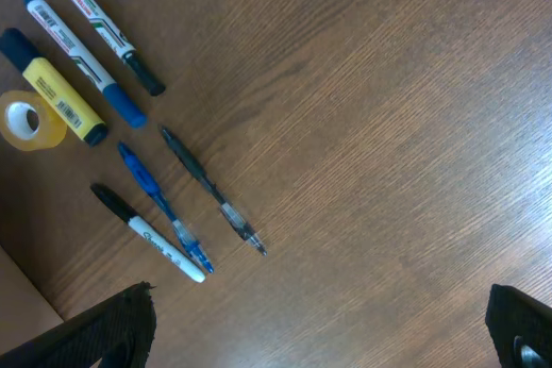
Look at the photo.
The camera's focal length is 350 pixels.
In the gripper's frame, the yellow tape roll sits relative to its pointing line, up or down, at 0.3 cm up.
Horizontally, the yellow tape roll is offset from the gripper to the left.
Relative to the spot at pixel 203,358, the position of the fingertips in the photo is higher.
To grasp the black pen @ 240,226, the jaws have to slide left.
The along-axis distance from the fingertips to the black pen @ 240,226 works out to 19.1 cm.
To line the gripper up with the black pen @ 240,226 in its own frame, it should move 7.6 cm left and 9.9 cm down.
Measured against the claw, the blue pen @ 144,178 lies left.
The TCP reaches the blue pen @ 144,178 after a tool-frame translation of 16.4 cm left, 6.0 cm down and 20.8 cm forward.
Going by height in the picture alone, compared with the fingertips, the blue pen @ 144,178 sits higher.
